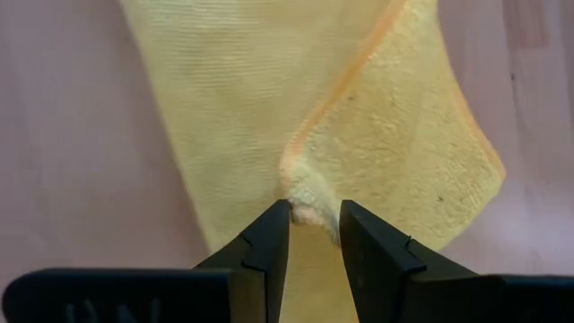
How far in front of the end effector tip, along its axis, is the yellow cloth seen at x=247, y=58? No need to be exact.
The yellow cloth seen at x=247, y=58: 3 cm.
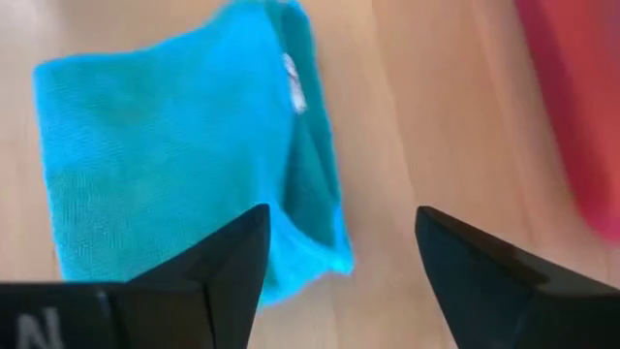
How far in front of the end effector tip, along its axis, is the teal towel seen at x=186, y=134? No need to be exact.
The teal towel seen at x=186, y=134: 6 cm.
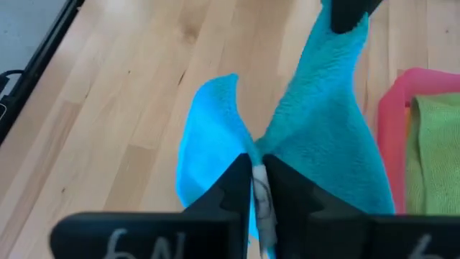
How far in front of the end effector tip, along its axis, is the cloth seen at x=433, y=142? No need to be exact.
The cloth seen at x=433, y=142: 16 cm.
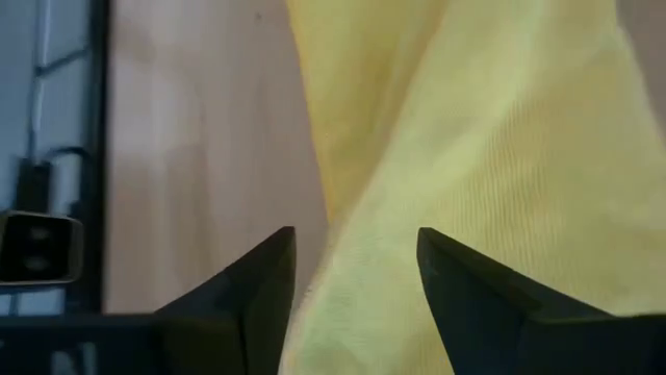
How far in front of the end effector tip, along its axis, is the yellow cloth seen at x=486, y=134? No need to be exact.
The yellow cloth seen at x=486, y=134: 6 cm.
